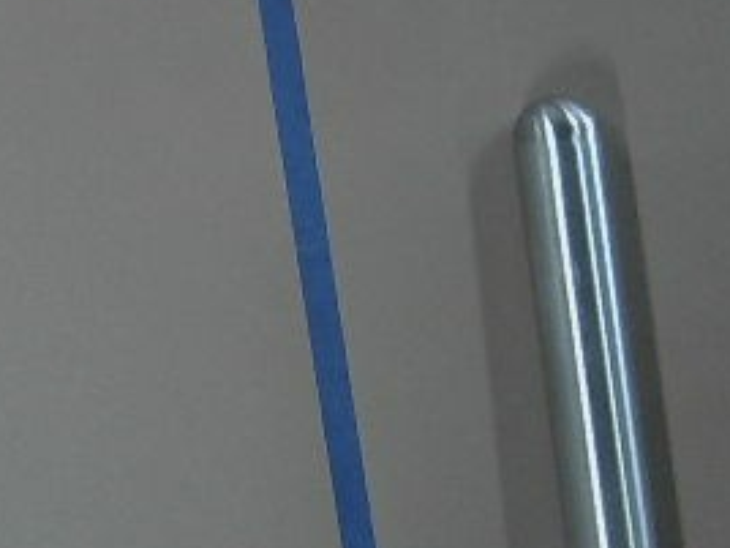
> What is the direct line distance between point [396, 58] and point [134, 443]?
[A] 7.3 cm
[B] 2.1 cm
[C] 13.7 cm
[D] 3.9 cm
[C]
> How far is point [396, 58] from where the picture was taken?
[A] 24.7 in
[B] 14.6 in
[B]
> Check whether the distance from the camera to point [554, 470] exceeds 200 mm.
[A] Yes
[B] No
[A]
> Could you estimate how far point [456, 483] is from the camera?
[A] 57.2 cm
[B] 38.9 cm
[B]
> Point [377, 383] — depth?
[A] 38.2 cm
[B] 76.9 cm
[A]
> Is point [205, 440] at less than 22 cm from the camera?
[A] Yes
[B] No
[B]
